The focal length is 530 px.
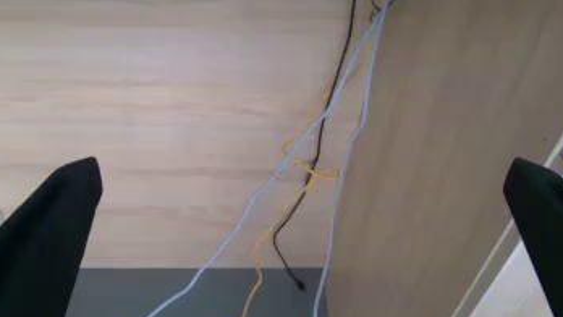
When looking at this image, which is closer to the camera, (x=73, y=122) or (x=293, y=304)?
(x=73, y=122)

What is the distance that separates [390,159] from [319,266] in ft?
1.80

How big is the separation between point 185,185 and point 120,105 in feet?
0.72

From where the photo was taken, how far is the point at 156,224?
1.17 m

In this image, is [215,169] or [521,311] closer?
[521,311]

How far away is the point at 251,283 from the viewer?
125.9 cm

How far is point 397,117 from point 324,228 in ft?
1.54

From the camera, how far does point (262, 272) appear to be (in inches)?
50.38

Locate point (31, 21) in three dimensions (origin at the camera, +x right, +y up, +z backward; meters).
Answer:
(-0.382, 0.208, -0.847)

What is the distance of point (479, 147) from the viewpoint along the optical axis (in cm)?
54.2

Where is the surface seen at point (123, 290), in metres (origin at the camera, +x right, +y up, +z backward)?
(-0.359, -0.303, -1.229)

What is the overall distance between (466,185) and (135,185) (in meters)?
0.71

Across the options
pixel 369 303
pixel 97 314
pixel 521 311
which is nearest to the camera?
pixel 521 311

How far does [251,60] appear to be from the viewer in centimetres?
90.8

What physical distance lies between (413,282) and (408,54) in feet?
0.98

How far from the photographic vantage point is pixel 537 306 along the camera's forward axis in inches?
20.78

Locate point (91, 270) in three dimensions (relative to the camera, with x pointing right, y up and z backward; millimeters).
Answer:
(-445, -266, -1264)

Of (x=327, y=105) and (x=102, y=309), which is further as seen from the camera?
(x=102, y=309)

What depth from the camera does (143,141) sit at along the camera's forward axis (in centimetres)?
101.5

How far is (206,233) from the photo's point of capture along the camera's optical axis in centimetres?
120.1

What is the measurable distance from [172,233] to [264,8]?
0.57 metres

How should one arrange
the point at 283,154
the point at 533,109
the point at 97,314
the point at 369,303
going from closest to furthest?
the point at 533,109 → the point at 369,303 → the point at 283,154 → the point at 97,314

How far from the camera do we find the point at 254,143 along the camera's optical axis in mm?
1028
